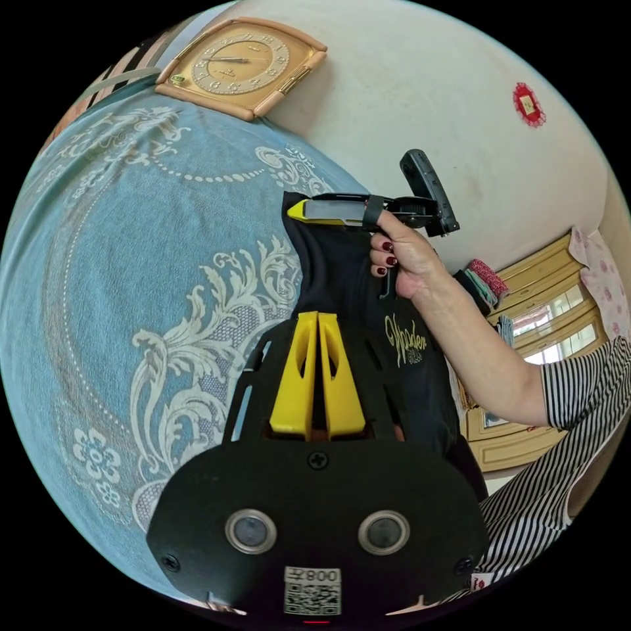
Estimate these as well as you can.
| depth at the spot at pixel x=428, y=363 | 598 millimeters |
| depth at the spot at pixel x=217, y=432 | 151 millimeters |
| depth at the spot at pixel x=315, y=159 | 598 millimeters |
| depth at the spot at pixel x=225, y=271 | 224 millimeters |
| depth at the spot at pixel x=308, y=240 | 332 millimeters |
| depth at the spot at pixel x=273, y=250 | 294 millimeters |
